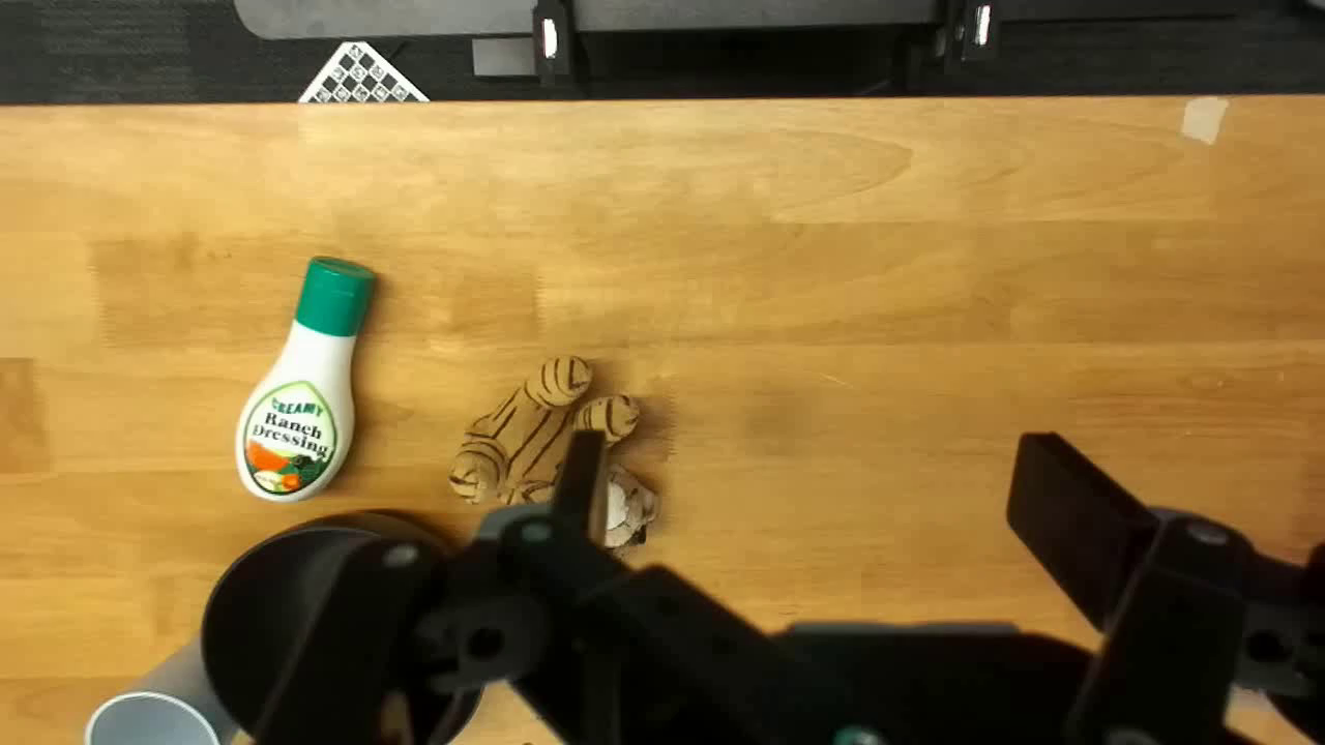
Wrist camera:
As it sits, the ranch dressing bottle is 0.04 m tall.
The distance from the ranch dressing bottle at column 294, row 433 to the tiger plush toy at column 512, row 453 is 0.13 m.
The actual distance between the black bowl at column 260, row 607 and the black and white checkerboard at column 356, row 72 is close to 0.97 m.
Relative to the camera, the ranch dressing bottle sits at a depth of 0.45 m.
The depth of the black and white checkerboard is 1.19 m.
